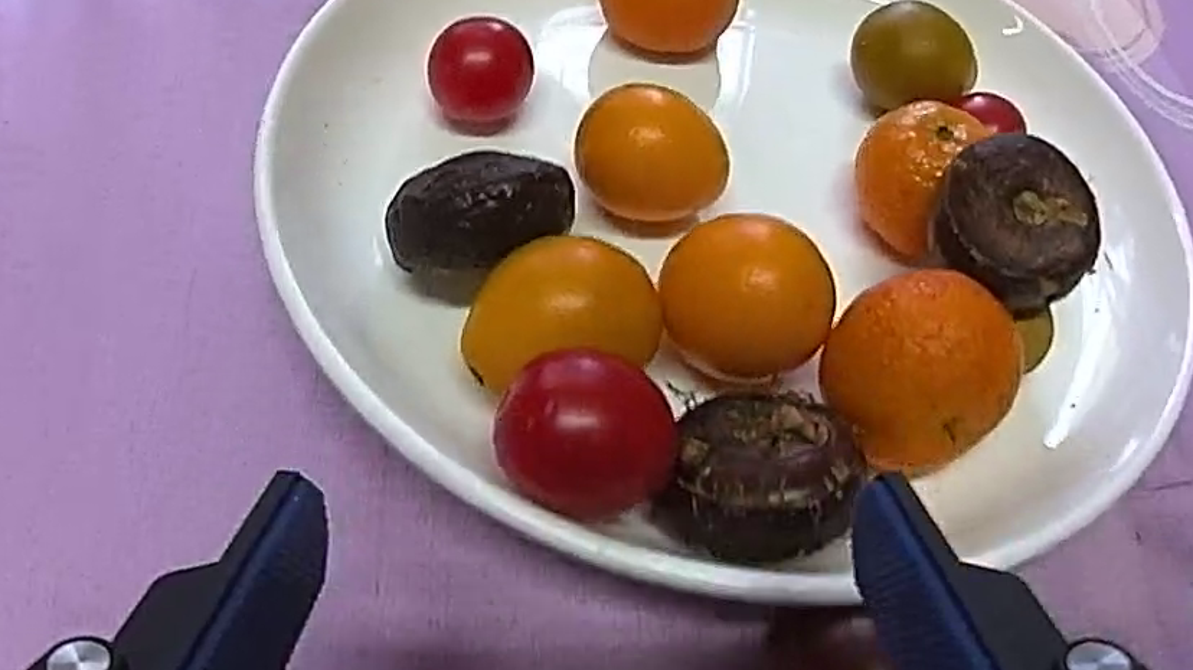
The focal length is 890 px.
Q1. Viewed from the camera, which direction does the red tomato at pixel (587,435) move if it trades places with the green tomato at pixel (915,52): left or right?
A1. right

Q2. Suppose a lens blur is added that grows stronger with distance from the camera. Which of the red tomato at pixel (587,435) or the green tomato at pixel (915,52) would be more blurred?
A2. the green tomato

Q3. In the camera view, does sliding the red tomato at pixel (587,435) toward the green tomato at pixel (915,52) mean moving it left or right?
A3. right

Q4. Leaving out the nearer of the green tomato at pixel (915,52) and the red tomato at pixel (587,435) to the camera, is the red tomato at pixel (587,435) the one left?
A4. no

